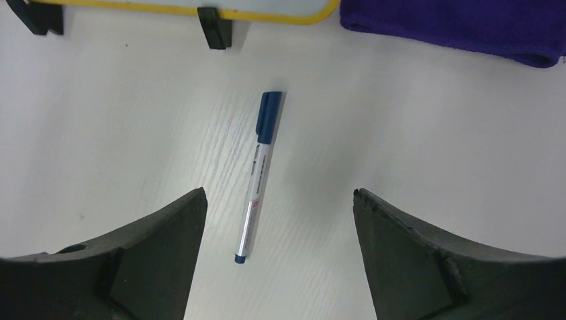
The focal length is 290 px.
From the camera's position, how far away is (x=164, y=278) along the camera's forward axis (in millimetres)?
96

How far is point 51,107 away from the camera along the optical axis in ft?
0.846

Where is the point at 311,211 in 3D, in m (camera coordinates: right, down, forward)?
(0.023, 0.041, 0.230)

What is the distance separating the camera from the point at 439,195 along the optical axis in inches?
8.42

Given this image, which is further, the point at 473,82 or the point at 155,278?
the point at 473,82

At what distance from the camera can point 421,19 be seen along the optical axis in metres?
0.194

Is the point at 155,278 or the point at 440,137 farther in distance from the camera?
the point at 440,137

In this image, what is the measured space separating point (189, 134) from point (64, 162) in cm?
12.6

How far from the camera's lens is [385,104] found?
21.4 centimetres

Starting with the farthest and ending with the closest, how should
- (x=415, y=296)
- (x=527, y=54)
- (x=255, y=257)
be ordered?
1. (x=255, y=257)
2. (x=527, y=54)
3. (x=415, y=296)

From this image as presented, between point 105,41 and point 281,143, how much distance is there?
0.174 meters

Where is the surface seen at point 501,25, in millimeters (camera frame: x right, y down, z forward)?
(140, -86, 186)

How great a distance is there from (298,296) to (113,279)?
19.7cm

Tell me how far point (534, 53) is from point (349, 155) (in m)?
0.129

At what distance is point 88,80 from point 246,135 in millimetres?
149

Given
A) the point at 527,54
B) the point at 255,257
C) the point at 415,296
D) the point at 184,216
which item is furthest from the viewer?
the point at 255,257

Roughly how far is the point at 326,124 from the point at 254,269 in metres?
0.133

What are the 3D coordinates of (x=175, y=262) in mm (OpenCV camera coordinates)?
(-39, 38, 106)

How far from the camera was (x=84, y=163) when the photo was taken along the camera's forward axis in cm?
25.8

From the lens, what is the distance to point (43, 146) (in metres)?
0.263

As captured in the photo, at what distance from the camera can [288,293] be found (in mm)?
239

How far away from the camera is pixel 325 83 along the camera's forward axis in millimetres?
219

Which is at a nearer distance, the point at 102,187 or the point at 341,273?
the point at 341,273
